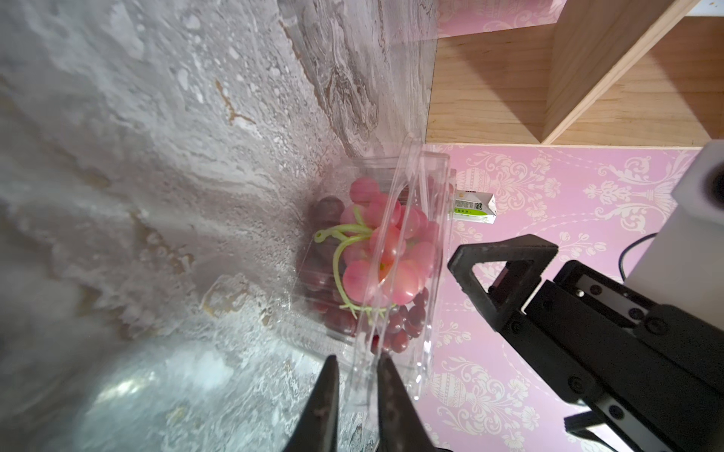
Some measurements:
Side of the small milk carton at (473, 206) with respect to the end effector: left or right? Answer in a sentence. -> For the small milk carton, it's right.
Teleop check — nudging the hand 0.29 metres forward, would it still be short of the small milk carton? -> yes
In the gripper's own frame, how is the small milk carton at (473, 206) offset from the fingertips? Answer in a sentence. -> Move the gripper 0.212 metres to the right, 0.099 metres down and 0.370 metres forward.
